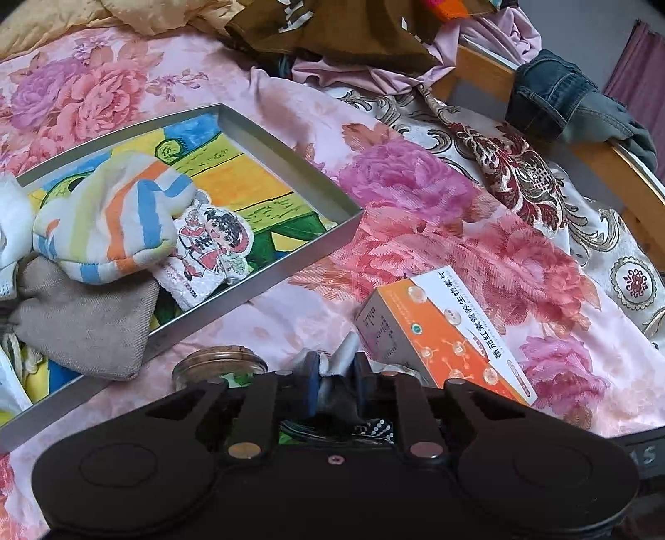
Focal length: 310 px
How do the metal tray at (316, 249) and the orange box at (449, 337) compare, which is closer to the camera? the orange box
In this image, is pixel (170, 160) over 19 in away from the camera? nope
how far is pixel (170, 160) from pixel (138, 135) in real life about 2.5 in
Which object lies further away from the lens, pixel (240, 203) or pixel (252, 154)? pixel (252, 154)
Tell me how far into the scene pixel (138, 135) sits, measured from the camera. about 10.7 in
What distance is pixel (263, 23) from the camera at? about 13.7 in
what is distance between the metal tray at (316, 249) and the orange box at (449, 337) about 4.4 in
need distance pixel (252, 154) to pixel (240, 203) about 3.4 in
